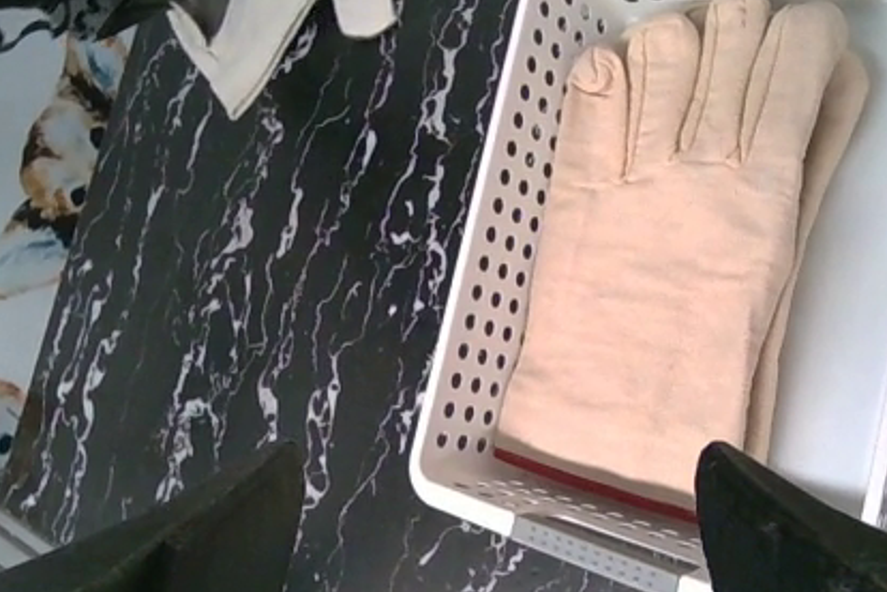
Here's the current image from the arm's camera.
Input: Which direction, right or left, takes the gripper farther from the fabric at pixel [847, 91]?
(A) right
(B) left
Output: B
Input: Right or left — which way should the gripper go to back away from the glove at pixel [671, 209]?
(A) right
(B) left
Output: B
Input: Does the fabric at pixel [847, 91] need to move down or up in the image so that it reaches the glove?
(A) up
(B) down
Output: B
